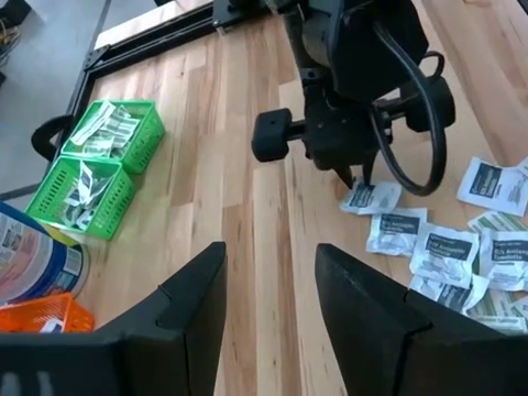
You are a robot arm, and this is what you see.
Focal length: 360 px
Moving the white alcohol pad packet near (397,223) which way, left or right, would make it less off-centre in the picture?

Left.

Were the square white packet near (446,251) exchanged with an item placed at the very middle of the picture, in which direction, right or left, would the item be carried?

Right.

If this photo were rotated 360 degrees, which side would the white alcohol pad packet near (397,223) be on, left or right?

Right.

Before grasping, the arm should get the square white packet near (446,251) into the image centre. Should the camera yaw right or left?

Right.

